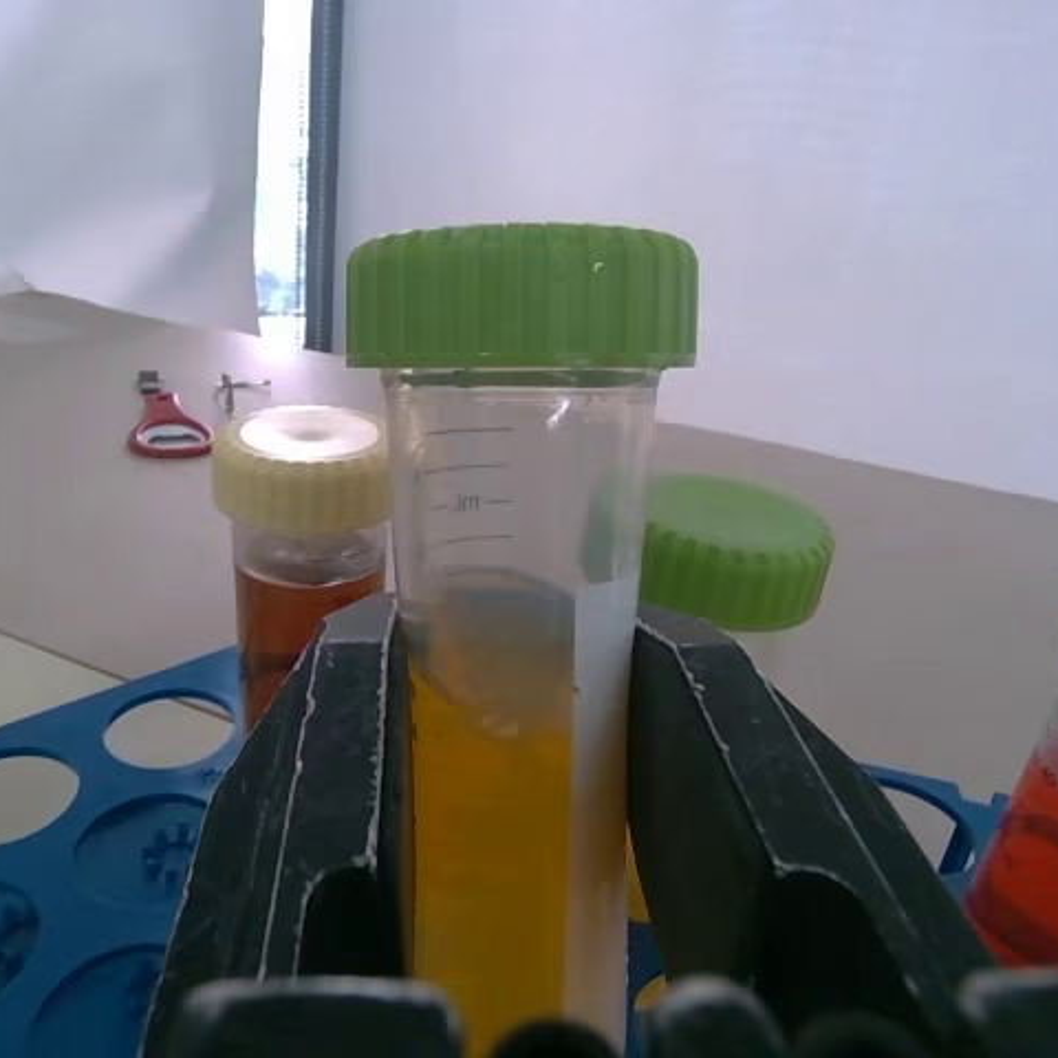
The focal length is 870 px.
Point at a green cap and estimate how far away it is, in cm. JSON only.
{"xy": [488, 296], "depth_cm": 7.2}
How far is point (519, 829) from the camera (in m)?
0.09
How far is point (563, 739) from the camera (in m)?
0.08
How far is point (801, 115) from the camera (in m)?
0.72
